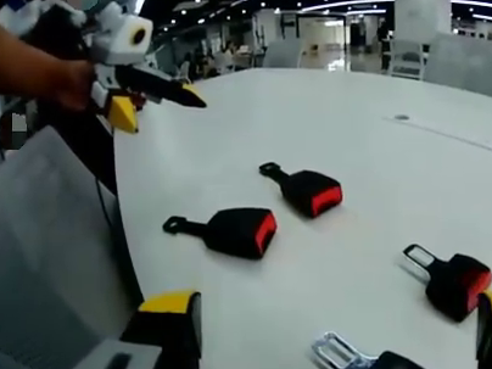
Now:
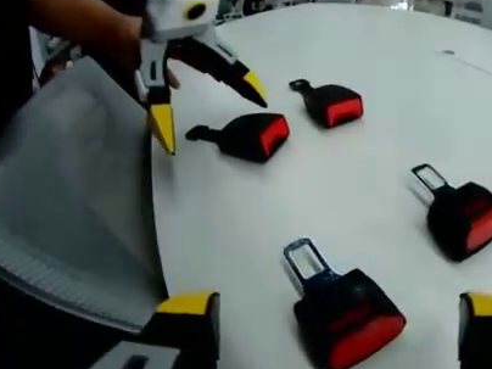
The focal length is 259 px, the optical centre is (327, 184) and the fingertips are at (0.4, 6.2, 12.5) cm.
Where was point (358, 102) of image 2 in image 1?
[338, 190]
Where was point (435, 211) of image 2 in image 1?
[433, 285]
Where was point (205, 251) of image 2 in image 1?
[224, 356]
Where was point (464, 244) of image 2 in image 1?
[465, 306]
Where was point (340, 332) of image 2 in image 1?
out of view
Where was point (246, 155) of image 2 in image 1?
[238, 252]
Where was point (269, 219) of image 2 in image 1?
[280, 317]
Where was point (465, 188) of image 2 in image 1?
[454, 260]
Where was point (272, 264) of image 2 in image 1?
[300, 361]
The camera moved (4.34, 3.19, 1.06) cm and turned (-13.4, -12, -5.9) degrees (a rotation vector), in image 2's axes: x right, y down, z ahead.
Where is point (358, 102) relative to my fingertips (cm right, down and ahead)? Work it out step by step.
Same point in image 1: (338, 190)
Lens distortion: small
Corrected for the turn = (338, 190) rotated by (13.4, 12, 5.9) degrees = (397, 132)
Parallax in x = 397 - 358 = 39 px
Pixels from centre = 397 - 327 = 70 px
Depth = (focal length · move right - pixels from centre · move ahead) / parallax = (259 · 4.34 - 70 · 1.06) / 39 = (1124.06 - 74.2) / 39 = 1049.86 / 39 = 26.9 cm
Right of the camera ≈ 3.4 cm
Down from the camera ≈ -8.8 cm
From the fingertips = (right, down, depth) - fingertips = (3.4, -8.8, 26.9) - (0.4, 6.2, 12.5) = (3.0, -15.0, 14.4) cm
Would the fingertips close on that exact spot? no
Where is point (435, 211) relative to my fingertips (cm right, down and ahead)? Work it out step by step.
Same point in image 1: (433, 285)
Lens distortion: too large to triangulate
Estimated depth ≈ 17.2 cm
Right of the camera ≈ 7.7 cm
Down from the camera ≈ 1.9 cm
From the fingertips = (right, down, depth) - fingertips = (7.7, 1.9, 17.2) - (0.4, 6.2, 12.5) = (7.3, -4.3, 4.7) cm
Would the fingertips close on that exact spot? no
